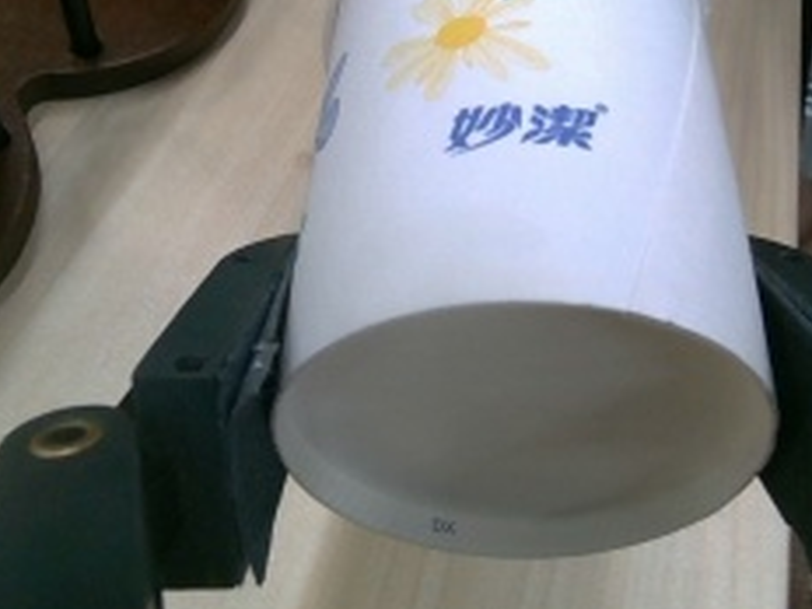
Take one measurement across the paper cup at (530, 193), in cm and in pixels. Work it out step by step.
Physical size ≈ 4.3 cm
Opposite edges: (317, 163), (739, 223)
Size in the image = √((739 - 317)² + (223 - 163)²) = 426 px
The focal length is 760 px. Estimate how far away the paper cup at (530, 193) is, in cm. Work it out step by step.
Depth = focal length × physical size / size in the image = 760 × 4.3 / 426 = 7.7 cm
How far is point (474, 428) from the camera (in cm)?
7.2
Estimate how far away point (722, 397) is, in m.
0.066
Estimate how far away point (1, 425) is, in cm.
15.9
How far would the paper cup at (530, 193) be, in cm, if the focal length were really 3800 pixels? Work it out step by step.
Depth = focal length × physical size / size in the image = 3800 × 4.3 / 426 = 38.4 cm
